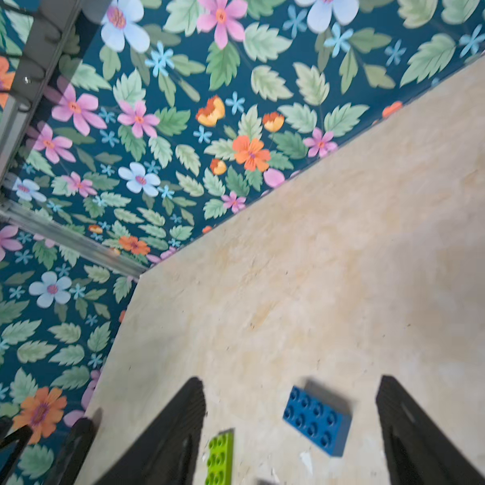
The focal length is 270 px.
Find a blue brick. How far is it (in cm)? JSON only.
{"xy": [323, 425], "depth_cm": 24.9}
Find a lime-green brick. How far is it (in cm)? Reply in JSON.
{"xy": [220, 445], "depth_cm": 32.3}
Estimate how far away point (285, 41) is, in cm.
39.4
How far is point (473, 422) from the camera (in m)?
0.199
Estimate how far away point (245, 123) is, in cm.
49.0
